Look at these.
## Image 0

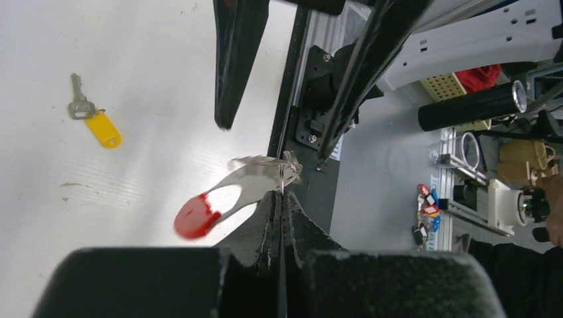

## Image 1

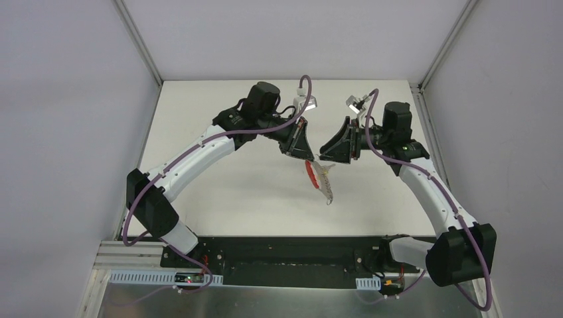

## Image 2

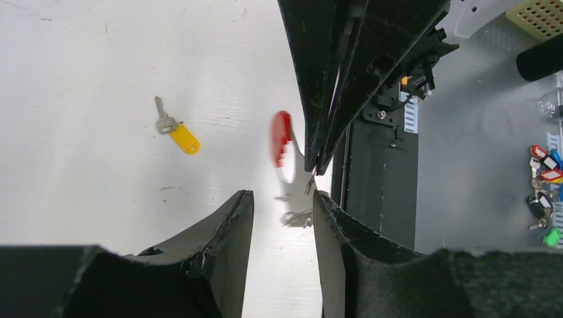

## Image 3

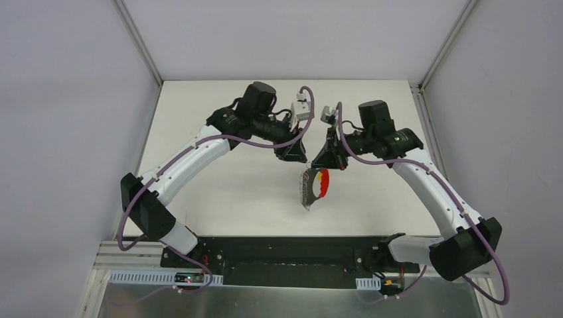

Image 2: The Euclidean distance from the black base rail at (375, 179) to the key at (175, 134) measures 31.2 centimeters.
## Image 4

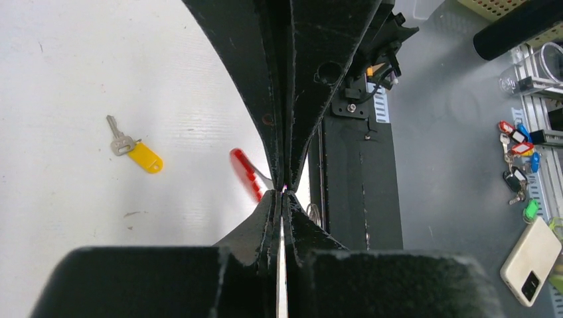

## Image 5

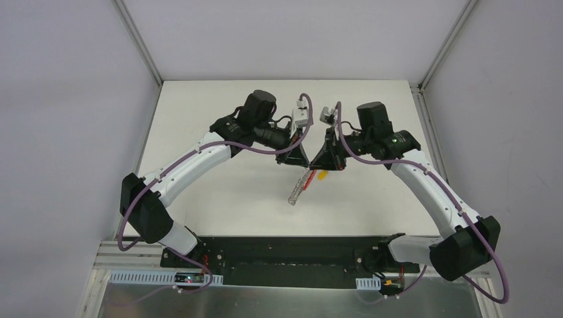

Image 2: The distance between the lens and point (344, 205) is 44.4 centimeters.
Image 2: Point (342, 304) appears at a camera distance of 7.3 centimeters.
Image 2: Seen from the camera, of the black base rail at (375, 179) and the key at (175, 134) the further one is the black base rail.
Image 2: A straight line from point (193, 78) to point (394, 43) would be 36.7 centimeters long.
